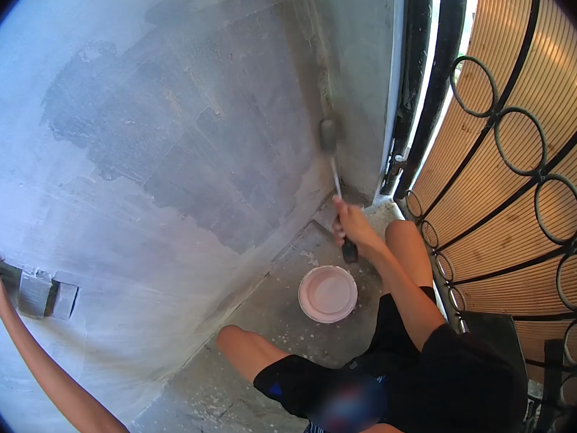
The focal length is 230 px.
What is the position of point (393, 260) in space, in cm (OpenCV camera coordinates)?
(19.2, 8.0, 37.5)

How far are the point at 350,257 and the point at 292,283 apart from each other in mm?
419

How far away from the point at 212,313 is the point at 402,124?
0.791 m

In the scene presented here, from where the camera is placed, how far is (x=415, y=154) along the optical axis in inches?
19.07

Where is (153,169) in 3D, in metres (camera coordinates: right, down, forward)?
(-0.184, -0.065, 0.263)

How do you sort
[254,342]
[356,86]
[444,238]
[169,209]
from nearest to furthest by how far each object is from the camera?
1. [169,209]
2. [356,86]
3. [444,238]
4. [254,342]

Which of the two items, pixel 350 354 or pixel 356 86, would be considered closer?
pixel 356 86

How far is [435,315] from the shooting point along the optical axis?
0.320m

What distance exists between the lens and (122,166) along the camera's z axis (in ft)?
0.725

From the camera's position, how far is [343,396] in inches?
12.51

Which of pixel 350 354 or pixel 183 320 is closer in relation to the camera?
pixel 183 320

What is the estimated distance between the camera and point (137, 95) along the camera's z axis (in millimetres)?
185

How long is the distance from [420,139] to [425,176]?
4.75 inches

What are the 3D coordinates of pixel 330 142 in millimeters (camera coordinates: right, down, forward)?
(106, -190, 546)

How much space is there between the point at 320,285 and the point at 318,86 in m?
0.598

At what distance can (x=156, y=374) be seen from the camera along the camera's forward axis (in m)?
0.619

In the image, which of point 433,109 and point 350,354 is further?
point 350,354

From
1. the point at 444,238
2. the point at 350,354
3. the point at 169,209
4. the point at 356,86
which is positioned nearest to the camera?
the point at 169,209

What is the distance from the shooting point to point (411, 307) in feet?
1.139

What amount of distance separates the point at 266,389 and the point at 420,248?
54.4cm

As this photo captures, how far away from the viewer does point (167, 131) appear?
0.249 metres

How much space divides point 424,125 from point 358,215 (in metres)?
0.245

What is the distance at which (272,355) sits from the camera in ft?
1.729
